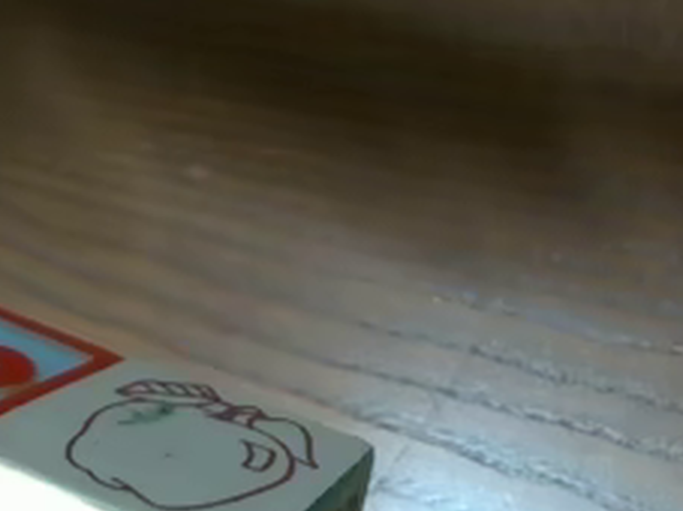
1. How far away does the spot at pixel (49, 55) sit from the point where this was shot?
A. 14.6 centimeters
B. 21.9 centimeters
B
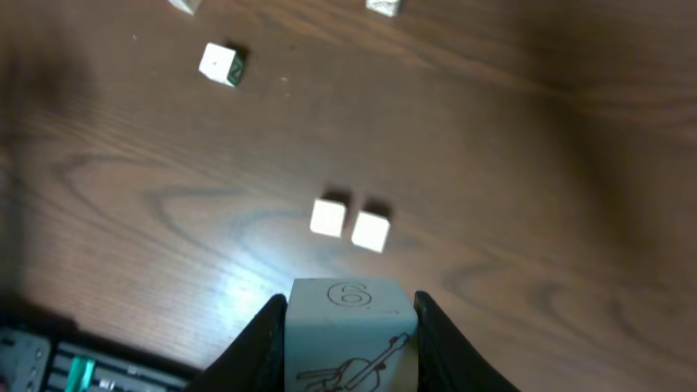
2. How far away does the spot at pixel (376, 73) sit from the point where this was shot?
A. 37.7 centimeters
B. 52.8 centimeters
A
